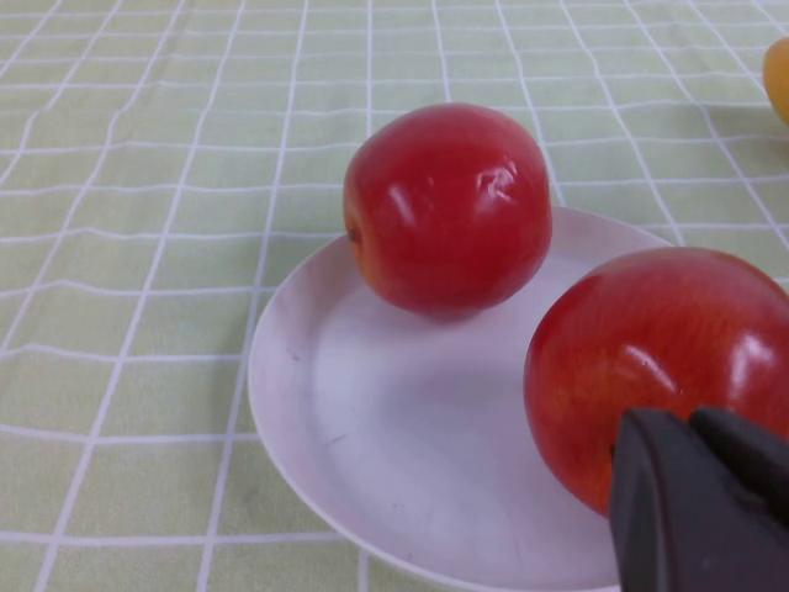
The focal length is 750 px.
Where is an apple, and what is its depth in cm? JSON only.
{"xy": [448, 196], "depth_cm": 24.5}
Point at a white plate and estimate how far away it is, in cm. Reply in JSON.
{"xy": [387, 410], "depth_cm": 27.1}
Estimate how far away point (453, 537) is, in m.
0.23
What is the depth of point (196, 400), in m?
0.28
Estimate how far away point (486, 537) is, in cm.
23.4
